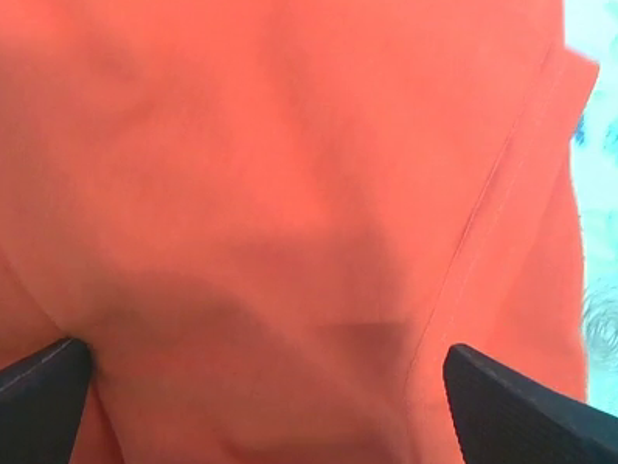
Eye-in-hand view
Depth check: is pixel (479, 278) in front of pixel (281, 300) from the camera's point of view? Reply YES or NO.
NO
What's the distance to pixel (572, 263) from the camera position?
Estimated at 187 mm.
What's the z-distance of pixel (236, 259) from the camera?
Roughly 146 mm from the viewpoint.
the depth at pixel (219, 435)?
Roughly 149 mm.
